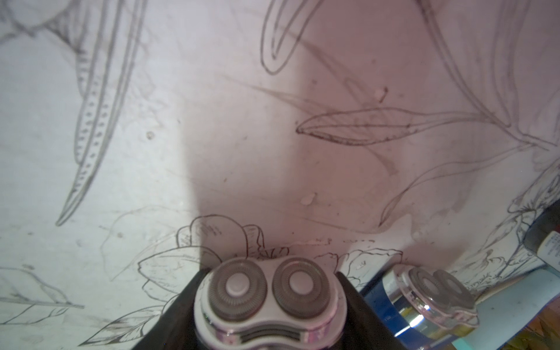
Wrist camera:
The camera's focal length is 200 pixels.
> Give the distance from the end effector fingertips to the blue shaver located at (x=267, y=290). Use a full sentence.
Distance from the claw tips to the blue shaver located at (x=267, y=290) is estimated at 29 mm.
